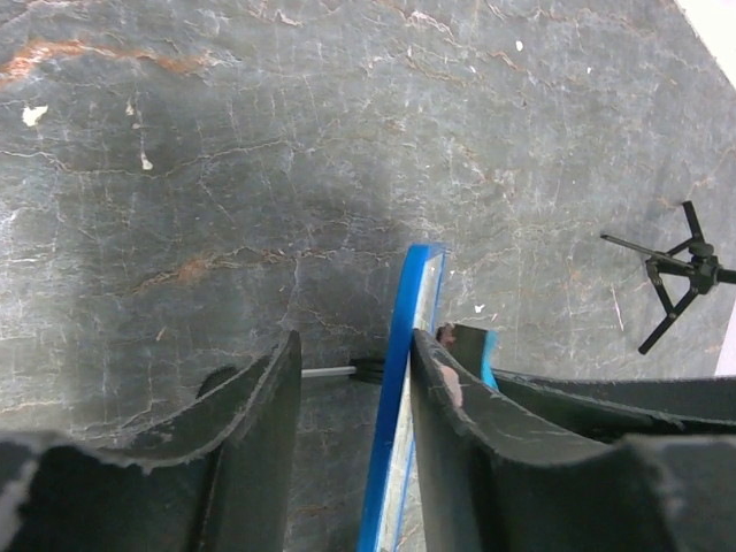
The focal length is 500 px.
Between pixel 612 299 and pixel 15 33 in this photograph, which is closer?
pixel 15 33

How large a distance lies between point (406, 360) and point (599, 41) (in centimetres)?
42.2

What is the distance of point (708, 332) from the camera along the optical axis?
0.727 m

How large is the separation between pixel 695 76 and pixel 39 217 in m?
0.648

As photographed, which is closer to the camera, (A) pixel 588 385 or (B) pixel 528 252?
(A) pixel 588 385

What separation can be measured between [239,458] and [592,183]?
0.473 m

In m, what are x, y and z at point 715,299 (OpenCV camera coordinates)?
(0.503, 0.034, 0.721)

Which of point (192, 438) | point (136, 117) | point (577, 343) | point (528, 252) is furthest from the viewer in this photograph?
point (577, 343)

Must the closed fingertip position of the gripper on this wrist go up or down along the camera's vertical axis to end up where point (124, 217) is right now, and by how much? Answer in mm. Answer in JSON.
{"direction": "up", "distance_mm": 47}

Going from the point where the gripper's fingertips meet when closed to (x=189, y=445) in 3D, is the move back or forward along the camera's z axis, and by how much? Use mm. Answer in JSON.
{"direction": "back", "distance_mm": 80}

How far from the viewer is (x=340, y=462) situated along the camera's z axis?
0.340m

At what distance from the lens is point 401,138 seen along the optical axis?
1.059 feet

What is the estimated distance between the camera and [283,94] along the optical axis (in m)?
0.269

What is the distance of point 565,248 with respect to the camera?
45.9 centimetres

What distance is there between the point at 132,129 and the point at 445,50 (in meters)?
0.209

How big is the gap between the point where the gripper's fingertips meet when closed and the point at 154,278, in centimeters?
14.1

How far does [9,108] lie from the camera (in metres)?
0.199

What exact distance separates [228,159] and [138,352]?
108 mm

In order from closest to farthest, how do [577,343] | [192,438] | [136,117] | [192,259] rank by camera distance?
1. [192,438]
2. [136,117]
3. [192,259]
4. [577,343]

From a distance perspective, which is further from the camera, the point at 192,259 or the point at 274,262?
the point at 274,262

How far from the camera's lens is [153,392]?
0.254m

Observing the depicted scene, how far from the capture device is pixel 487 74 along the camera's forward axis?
36.0cm

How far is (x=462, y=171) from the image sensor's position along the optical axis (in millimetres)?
361

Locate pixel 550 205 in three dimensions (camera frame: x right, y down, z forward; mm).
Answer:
(158, -61, 434)

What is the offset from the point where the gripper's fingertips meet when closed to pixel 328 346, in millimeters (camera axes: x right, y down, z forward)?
(-21, 26, 167)

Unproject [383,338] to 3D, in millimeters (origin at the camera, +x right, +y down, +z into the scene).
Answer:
(10, 43, 344)

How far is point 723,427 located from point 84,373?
0.269 meters
